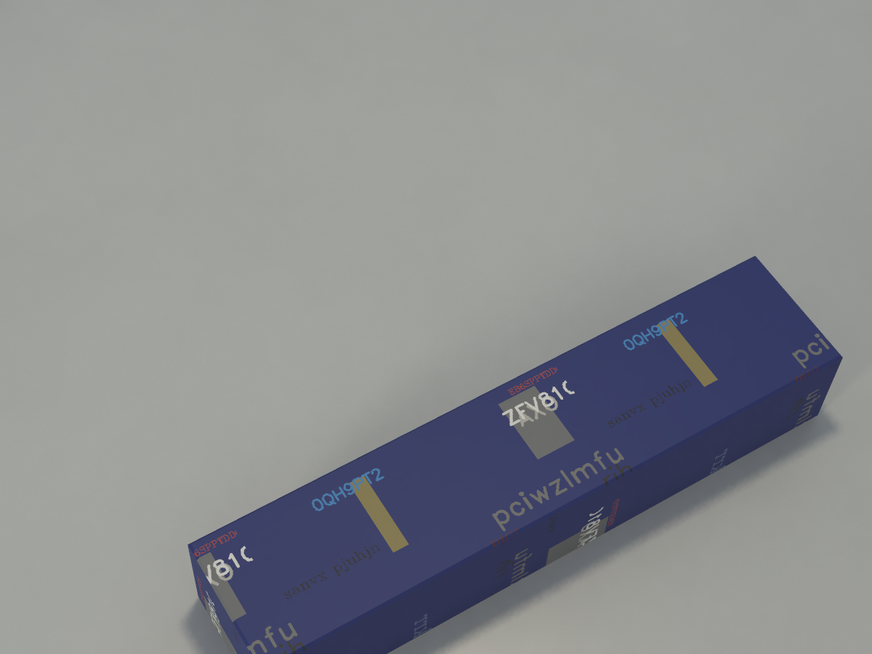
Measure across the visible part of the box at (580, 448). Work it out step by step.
Actual span ≈ 19.6 cm
Opposite edges: (219, 633), (818, 328)
Span in the image = √((818 − 219)² + (633 − 328)²) = 672 px
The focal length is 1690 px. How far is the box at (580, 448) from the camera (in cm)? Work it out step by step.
Distance = focal length × actual span / span in the image = 1690 × 19.6 / 672 = 49.3 cm
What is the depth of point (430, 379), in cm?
53.0
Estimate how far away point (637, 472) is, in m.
0.478
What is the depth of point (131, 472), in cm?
50.9
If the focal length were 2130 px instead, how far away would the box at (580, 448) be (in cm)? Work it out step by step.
Distance = focal length × actual span / span in the image = 2130 × 19.6 / 672 = 62.1 cm
